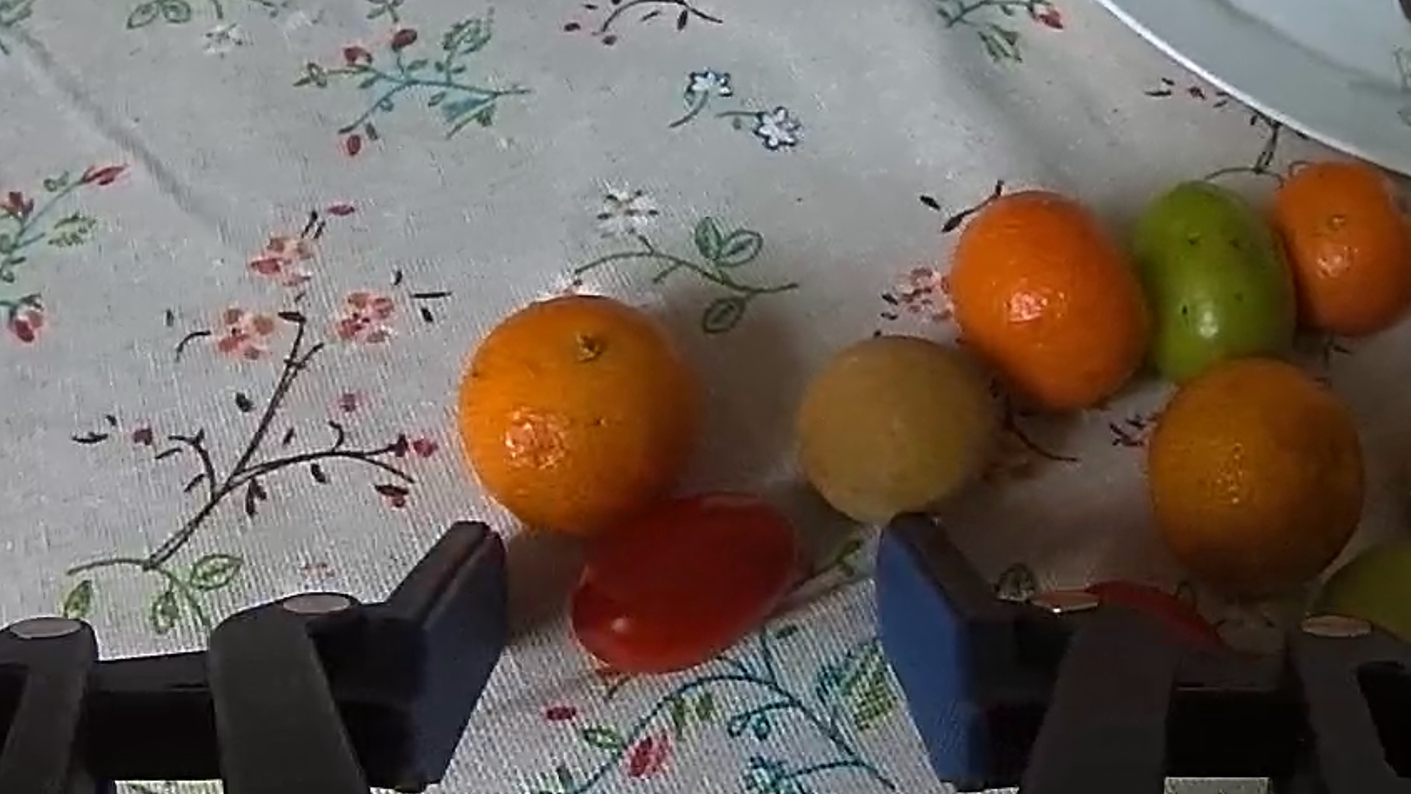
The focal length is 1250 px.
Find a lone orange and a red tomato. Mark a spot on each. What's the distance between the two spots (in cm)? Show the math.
Lone orange: at (579, 414), depth ≈ 15.7 cm
Red tomato: at (682, 581), depth ≈ 15.3 cm
Gap across the image ≈ 2.5 cm
Depth gap = 15.7 − 15.3 = 0.4 cm
Total distance = √(gap across the image² + depth gap²) = √(2.5² + 0.4²) = 2.5 cm
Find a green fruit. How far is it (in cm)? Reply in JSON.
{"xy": [1211, 274], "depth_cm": 17.8}
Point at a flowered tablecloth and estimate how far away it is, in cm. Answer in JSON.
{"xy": [299, 30], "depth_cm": 23.2}
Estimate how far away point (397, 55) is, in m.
0.230
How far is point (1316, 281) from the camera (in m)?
0.185
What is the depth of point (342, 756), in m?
0.078
